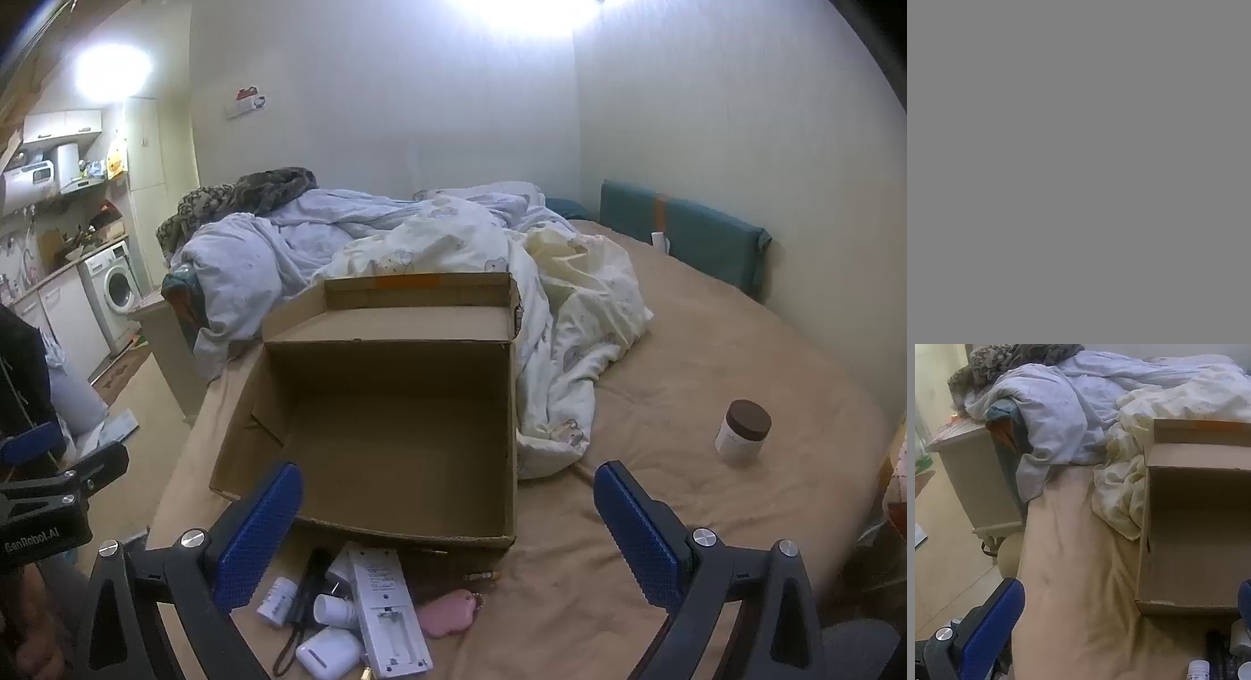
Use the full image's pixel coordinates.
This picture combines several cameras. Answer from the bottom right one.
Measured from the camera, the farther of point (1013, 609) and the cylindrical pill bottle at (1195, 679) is the cylindrical pill bottle at (1195, 679).
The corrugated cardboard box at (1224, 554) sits 34.3 centimetres from the camera.
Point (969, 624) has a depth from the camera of 7.8 centimetres.
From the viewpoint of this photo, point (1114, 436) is 54.9 centimetres away.
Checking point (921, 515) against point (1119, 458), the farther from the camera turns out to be point (921, 515).
